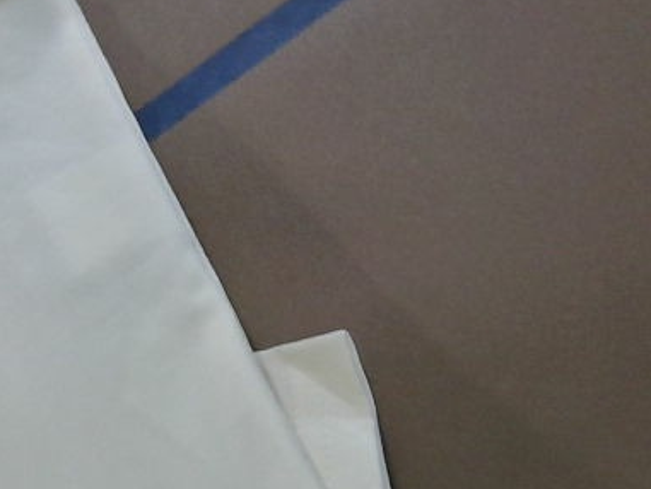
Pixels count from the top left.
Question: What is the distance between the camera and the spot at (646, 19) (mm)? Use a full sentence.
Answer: The estimated depth of the spot at (646, 19) from the camera is 202 mm.

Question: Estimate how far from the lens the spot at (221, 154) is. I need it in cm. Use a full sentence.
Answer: The spot at (221, 154) lies at roughly 21.6 cm from the camera.

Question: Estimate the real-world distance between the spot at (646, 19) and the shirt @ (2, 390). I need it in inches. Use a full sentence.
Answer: The vector from the spot at (646, 19) to the shirt @ (2, 390) has a length of 7.7 in.

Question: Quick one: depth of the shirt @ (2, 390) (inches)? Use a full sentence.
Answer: Looking through the camera, the shirt @ (2, 390) is about 8.4 in away.

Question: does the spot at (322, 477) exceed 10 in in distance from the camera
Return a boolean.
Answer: false

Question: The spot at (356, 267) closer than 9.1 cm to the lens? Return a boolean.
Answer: false

